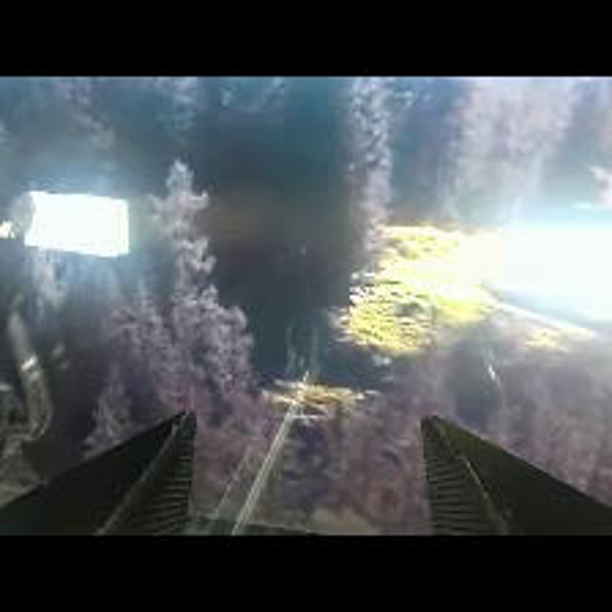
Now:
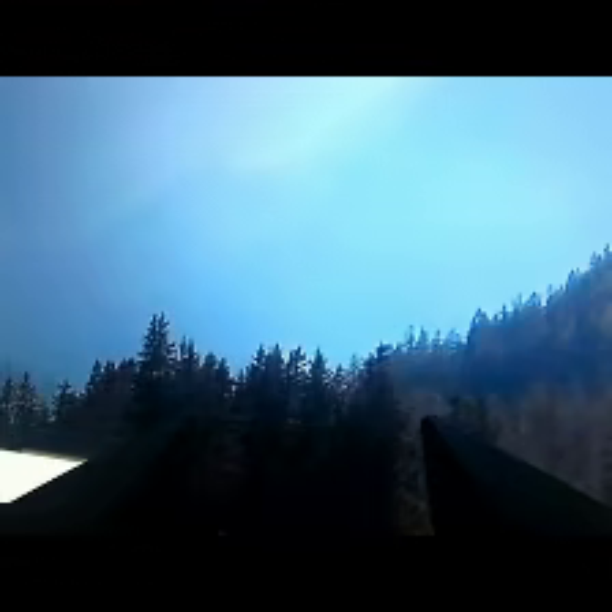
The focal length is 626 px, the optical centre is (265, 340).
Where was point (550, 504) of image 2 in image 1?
on the gripper
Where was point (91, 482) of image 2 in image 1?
on the gripper
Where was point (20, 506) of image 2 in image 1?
on the gripper
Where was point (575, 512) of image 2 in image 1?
on the gripper
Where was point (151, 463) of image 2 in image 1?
on the gripper
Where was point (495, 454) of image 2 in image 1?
on the gripper
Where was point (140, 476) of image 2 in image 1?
on the gripper
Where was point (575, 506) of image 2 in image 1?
on the gripper
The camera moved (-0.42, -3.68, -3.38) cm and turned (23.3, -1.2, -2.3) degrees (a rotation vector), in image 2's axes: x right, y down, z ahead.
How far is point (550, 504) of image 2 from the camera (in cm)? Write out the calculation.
Match in image 1: it moves with the camera, so can't triangulate
Depth ≈ 11.2 cm
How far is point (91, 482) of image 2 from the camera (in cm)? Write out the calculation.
Match in image 1: it moves with the camera, so can't triangulate
Depth ≈ 12.0 cm
